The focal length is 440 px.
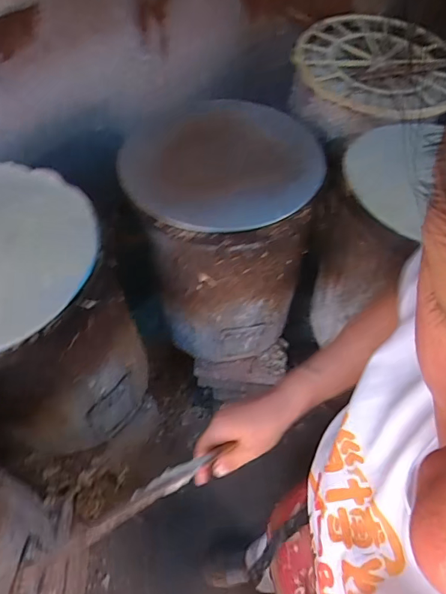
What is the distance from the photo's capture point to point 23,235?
690 millimetres

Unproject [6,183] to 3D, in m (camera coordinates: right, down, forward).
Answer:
(-0.359, -0.189, 0.748)

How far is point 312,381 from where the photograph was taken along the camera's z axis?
46.3cm

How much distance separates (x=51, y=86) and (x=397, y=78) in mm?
806

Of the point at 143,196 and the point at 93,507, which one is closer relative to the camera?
the point at 143,196

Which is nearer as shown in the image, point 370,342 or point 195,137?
point 370,342

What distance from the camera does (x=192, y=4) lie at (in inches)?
41.30

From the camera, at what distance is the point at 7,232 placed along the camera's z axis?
685 mm

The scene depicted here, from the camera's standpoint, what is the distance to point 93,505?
1.279 metres

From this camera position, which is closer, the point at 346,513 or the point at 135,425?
the point at 346,513

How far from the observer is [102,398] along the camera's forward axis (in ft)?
2.900

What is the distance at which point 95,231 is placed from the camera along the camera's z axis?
2.295 feet

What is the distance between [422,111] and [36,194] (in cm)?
83.4

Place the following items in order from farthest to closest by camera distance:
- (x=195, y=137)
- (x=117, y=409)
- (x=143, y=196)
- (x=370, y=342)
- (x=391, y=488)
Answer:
(x=117, y=409) → (x=195, y=137) → (x=143, y=196) → (x=370, y=342) → (x=391, y=488)

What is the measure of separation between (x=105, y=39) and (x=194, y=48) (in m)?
0.228

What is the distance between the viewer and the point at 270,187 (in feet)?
2.614

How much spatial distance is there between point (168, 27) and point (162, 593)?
142.8 centimetres

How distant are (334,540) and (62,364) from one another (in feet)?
1.803

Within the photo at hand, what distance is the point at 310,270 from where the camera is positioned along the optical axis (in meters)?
1.360

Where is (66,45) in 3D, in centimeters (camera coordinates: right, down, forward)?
(-33.5, -54.1, 97.0)

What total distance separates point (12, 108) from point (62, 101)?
0.381ft

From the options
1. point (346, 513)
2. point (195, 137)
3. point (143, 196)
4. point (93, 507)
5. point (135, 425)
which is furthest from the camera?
point (93, 507)

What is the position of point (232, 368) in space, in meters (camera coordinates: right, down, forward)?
(0.025, 0.187, 1.140)
